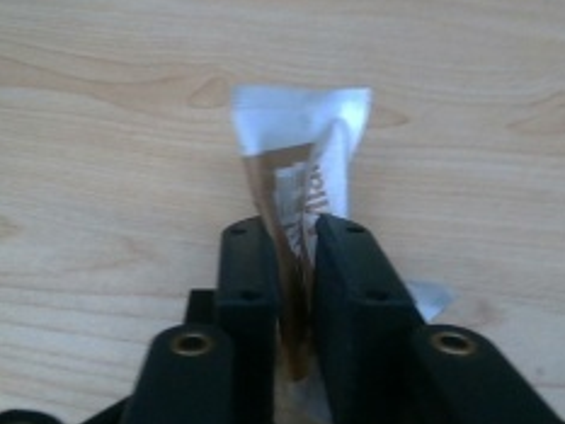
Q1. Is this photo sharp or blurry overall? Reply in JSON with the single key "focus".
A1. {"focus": "blurry"}

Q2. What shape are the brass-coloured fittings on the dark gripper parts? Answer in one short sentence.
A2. They are round rings.

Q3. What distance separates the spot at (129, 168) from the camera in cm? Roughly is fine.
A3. 14

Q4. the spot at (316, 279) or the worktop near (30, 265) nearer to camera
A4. spot at (316, 279)

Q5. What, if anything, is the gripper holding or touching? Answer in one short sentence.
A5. It has a white and brown packet between its jaws.

